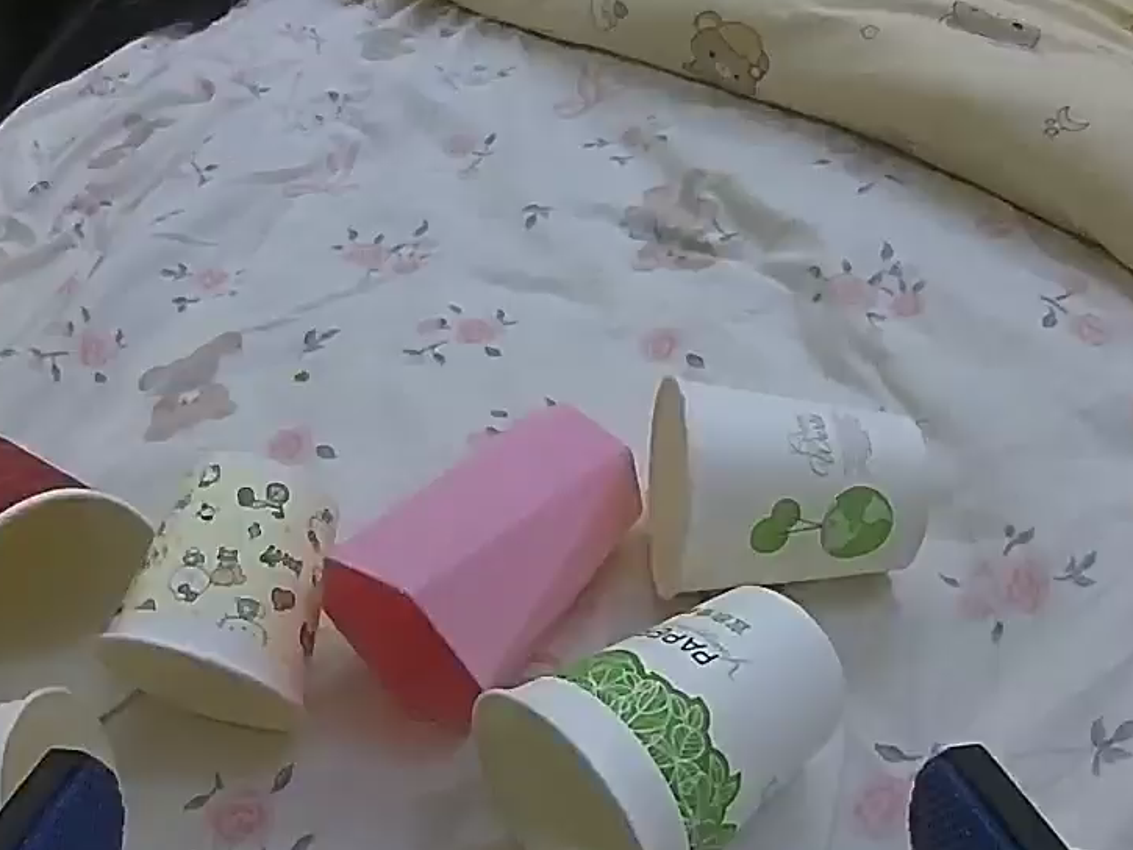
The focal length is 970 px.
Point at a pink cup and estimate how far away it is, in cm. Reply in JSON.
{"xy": [444, 597], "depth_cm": 26.2}
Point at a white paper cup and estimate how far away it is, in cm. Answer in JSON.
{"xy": [627, 766], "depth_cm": 20.7}
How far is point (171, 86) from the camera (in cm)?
66.1
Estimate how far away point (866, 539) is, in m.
0.285
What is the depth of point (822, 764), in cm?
26.6
